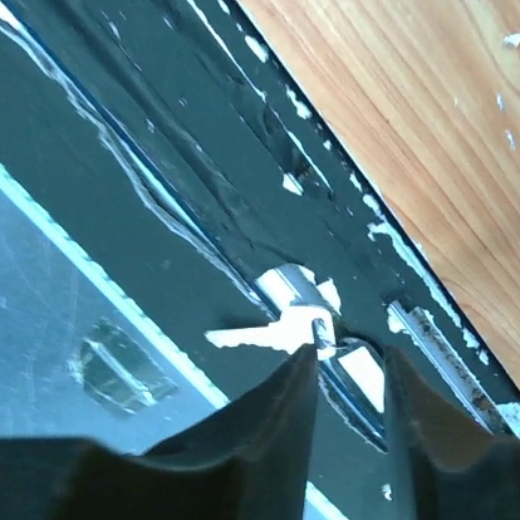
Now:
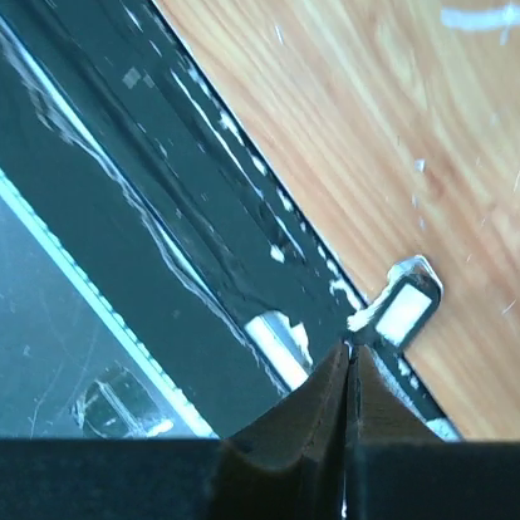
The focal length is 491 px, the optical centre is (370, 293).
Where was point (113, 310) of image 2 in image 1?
[90, 258]
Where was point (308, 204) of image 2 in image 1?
[333, 109]
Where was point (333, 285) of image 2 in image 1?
[373, 229]
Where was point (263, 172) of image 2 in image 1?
[263, 60]
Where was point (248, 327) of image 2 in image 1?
[259, 282]
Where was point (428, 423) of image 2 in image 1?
[499, 408]
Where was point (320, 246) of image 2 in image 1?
[354, 175]
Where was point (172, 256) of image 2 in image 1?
[149, 188]
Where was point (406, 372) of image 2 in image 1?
[473, 344]
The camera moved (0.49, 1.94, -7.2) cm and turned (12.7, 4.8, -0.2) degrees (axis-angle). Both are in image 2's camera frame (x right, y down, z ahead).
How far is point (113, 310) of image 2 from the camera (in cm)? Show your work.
Match in image 1: (90, 258)
Lens distortion: small
Corrected for the turn = (90, 258) rotated by (-12.7, -4.8, 0.2) degrees = (30, 367)
Shift in x = 30 - 113 = -83 px
Pixels from centre = 30 - 370 = -340 px
Depth = (focal length * move right - pixels from centre * move ahead) / shift = (491 * 0.49 - (-340) * (-7.2)) / (-83) = (240.59 - 2448) / (-83) = -2207.41 / (-83) = 26.6 cm
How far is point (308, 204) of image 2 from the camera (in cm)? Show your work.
Match in image 1: (333, 109)
Lens distortion: small
Corrected for the turn = (333, 109) rotated by (-12.7, -4.8, 0.2) degrees = (295, 224)
Shift in y = 224 - 204 = 20 px
Pixels from centre = 224 - 293 = -69 px
Depth = (focal length * move down - pixels from centre * move ahead) / shift = (491 * 1.94 - (-69) * (-7.2)) / 20 = (952.54 - 496.8) / 20 = 455.74 / 20 = 22.8 cm
